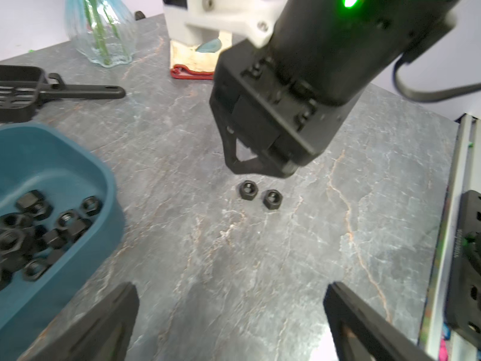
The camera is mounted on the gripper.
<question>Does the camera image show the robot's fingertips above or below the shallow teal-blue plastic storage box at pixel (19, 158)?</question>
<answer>The robot's fingertips appear below the shallow teal-blue plastic storage box at pixel (19, 158) in the camera image.</answer>
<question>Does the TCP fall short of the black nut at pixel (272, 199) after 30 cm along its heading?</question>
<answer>No</answer>
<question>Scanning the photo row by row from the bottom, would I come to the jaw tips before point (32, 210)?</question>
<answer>Yes.</answer>
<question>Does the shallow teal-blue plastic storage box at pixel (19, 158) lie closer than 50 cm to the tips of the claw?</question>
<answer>Yes</answer>
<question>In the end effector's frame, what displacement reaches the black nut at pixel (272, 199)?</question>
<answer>The gripper should go 5.6 cm right, 5.0 cm down and 15.3 cm forward.</answer>
